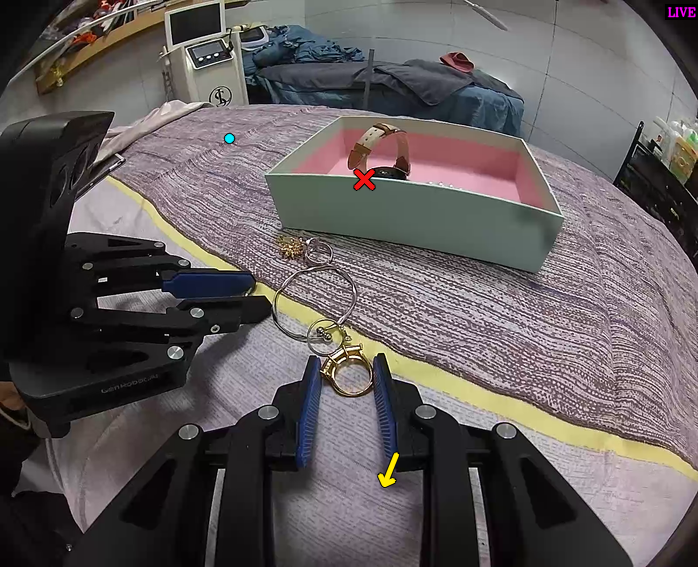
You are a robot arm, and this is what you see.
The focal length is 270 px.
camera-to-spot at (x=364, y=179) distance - 14.8cm
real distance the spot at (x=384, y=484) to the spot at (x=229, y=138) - 46.3cm
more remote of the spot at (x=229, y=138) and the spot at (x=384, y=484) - the spot at (x=229, y=138)
